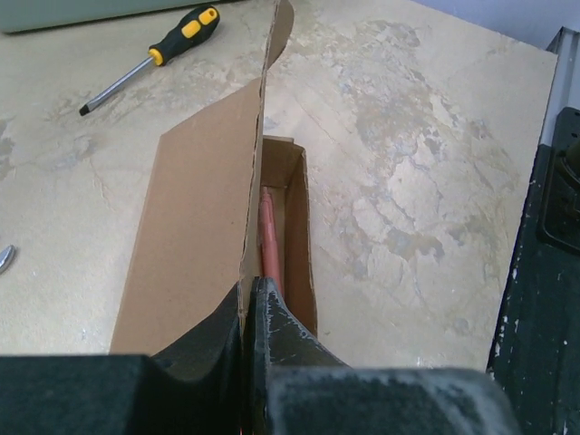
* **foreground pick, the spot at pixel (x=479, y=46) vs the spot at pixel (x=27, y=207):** the spot at pixel (x=27, y=207)
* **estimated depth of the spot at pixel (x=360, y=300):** 28.2 cm
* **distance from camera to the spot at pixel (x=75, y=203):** 29.6 cm
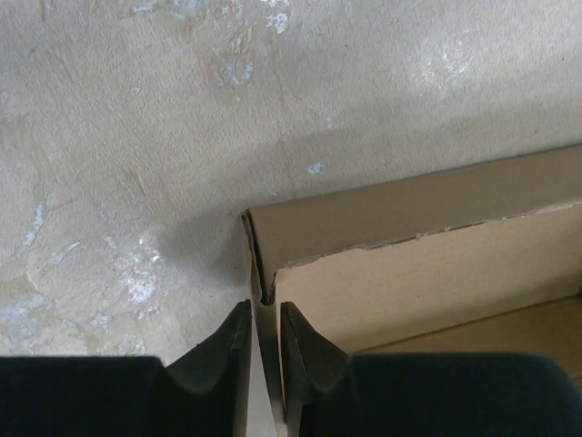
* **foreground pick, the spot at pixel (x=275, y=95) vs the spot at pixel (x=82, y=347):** the spot at pixel (x=275, y=95)
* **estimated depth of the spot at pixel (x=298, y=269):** 16.2 cm
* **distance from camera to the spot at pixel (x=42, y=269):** 13.5 cm
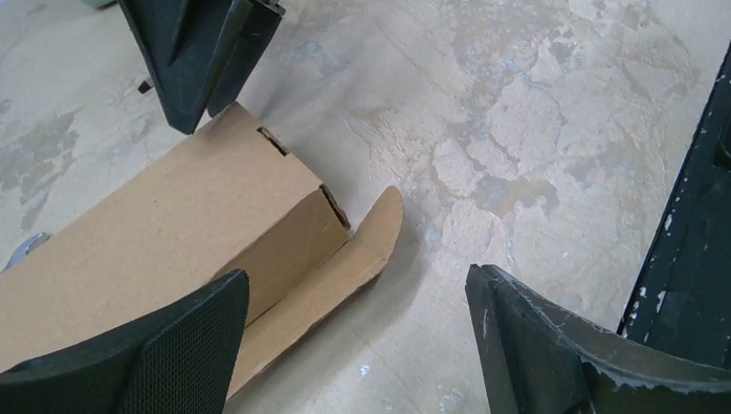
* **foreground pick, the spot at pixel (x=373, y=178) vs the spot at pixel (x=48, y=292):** the spot at pixel (x=48, y=292)
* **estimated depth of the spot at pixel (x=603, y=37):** 30.6 cm
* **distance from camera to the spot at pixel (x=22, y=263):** 24.5 cm
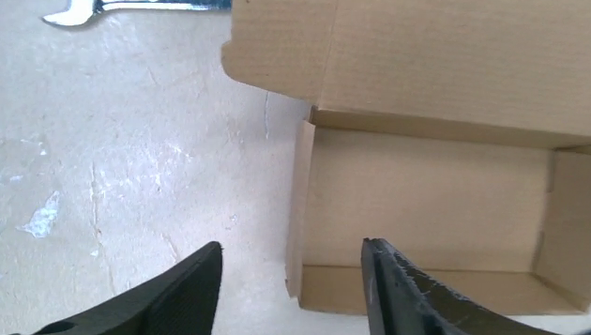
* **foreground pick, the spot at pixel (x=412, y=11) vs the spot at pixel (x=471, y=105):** the spot at pixel (x=412, y=11)
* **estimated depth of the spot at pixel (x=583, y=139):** 21.9 cm
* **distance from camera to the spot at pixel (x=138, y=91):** 23.8 cm
